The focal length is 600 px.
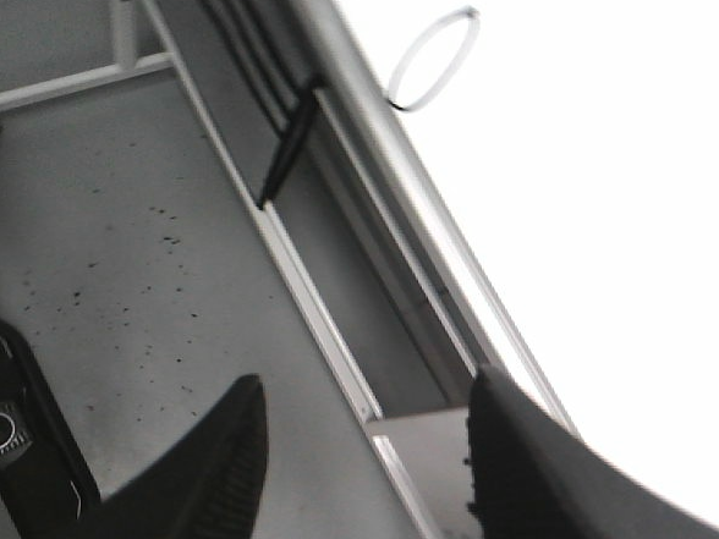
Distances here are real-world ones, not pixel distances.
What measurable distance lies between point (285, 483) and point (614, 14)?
945mm

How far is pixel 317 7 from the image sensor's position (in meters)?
0.376

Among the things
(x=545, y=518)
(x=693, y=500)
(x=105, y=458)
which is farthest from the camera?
(x=105, y=458)

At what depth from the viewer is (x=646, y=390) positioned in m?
0.311

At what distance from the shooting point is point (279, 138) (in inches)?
22.87

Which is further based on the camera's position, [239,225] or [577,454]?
[239,225]

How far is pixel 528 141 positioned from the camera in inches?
12.55

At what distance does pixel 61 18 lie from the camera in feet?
3.829

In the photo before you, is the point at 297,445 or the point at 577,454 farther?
the point at 297,445

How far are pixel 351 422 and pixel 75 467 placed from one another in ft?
1.484

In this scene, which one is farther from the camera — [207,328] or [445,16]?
[207,328]

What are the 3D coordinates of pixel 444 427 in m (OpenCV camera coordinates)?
(0.076, 0.141, 0.539)

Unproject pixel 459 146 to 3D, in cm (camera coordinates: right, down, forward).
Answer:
(5.8, -7.2, 34.4)

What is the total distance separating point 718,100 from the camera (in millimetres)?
263

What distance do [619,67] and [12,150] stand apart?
1089 millimetres

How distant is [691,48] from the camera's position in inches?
10.45

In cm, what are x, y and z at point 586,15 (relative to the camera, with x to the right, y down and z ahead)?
(11.1, -12.5, 29.0)

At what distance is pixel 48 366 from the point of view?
3.262 feet

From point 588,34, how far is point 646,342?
0.157 m

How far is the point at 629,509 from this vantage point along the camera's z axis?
2.73 inches

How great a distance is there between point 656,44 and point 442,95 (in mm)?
113

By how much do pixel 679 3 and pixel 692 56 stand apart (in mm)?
25

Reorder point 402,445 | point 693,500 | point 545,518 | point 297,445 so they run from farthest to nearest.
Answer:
point 297,445
point 402,445
point 693,500
point 545,518
